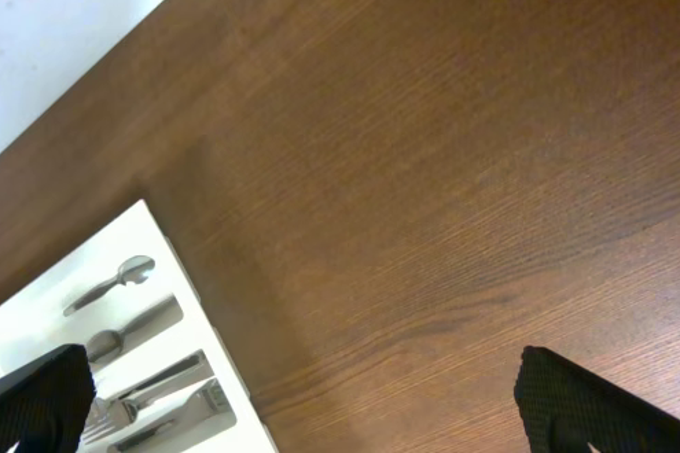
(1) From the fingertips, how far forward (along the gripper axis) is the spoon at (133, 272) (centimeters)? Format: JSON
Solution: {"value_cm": 32.0}
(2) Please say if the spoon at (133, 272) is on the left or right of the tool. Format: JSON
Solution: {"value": "left"}
